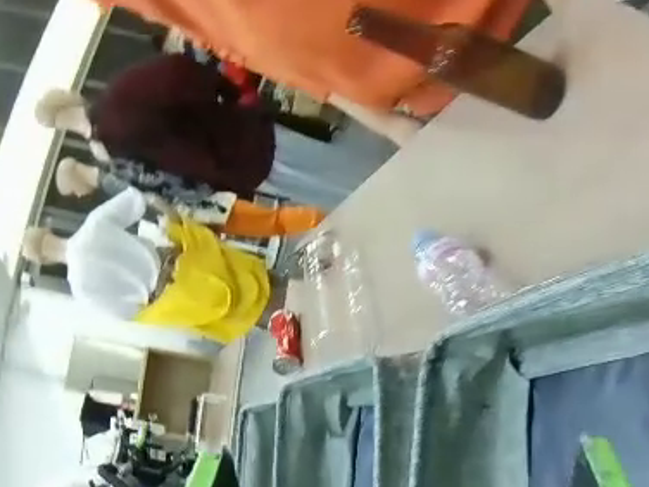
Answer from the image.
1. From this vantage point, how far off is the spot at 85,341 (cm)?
In this image, the depth of the spot at 85,341 is roughly 461.1 centimetres.
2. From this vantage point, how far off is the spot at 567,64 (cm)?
In this image, the depth of the spot at 567,64 is roughly 51.6 centimetres.
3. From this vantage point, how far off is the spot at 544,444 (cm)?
In this image, the depth of the spot at 544,444 is roughly 42.1 centimetres.
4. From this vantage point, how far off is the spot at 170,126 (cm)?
In this image, the depth of the spot at 170,126 is roughly 210.6 centimetres.
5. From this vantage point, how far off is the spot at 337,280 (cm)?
In this image, the depth of the spot at 337,280 is roughly 99.5 centimetres.
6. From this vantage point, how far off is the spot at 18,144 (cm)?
In this image, the depth of the spot at 18,144 is roughly 443.3 centimetres.
